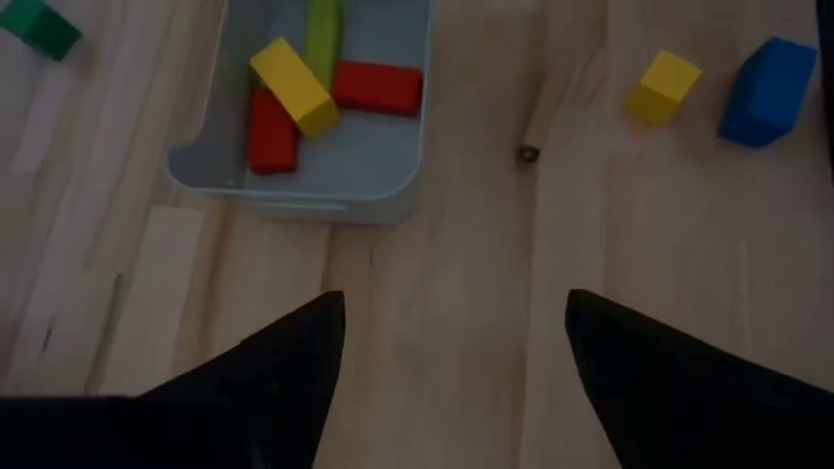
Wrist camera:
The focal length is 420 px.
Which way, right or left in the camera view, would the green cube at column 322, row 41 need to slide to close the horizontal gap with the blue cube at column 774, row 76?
right
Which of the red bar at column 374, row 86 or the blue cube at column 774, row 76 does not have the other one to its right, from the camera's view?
the blue cube
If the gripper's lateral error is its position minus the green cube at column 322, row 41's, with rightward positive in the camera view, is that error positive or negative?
positive
